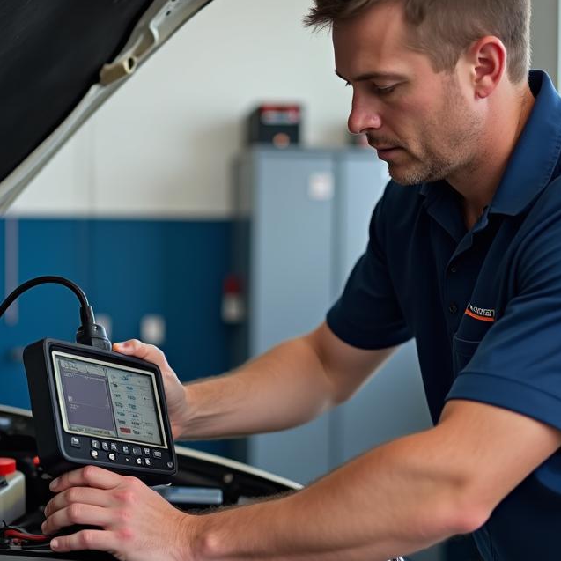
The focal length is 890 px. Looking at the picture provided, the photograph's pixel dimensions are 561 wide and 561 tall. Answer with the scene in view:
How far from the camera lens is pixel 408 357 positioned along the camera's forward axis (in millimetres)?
4308

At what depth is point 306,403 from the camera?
5.61 ft

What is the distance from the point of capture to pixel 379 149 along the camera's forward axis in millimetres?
1334

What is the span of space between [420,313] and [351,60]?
481 millimetres

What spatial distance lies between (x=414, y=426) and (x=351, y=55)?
3.25m

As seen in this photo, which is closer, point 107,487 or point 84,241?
point 107,487

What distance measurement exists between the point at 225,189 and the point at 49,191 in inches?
36.1

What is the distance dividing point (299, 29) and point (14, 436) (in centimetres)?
360

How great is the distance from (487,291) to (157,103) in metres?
3.63

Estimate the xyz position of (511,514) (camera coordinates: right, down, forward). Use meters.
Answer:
(0.31, 0.32, 1.21)

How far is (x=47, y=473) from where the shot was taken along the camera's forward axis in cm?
109

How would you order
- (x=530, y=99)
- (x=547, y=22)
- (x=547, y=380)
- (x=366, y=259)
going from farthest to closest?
(x=547, y=22), (x=366, y=259), (x=530, y=99), (x=547, y=380)

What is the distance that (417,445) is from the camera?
0.98 meters

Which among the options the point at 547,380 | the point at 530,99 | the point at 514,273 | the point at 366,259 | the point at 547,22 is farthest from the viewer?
the point at 547,22

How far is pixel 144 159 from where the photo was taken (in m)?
4.67

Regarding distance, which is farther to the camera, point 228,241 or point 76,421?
point 228,241

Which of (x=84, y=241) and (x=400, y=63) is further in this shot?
(x=84, y=241)

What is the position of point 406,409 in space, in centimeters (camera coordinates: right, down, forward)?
(60, 62, 431)

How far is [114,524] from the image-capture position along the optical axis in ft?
3.33

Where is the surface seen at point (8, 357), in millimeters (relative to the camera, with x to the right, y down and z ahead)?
(-1383, 388, 4448)

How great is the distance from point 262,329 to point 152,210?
3.08ft

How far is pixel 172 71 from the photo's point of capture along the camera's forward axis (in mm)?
4685

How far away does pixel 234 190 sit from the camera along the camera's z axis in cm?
472
